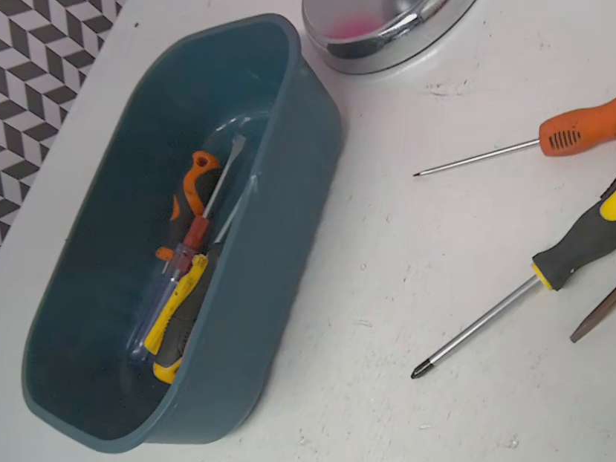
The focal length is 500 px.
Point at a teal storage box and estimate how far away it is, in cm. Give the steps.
Position in the image: (284, 253)
Opposite edges: (113, 453), (269, 13)
Apparent size = √((269 - 113)² + (453 - 13)²) = 467 px
Physical size ≈ 23.5 cm
Distance from the camera = focal length · physical size / apparent size = 500 · 23.5 / 467 = 25.2 cm
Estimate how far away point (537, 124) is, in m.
0.247
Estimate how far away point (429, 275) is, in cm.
25.0
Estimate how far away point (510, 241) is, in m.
0.234
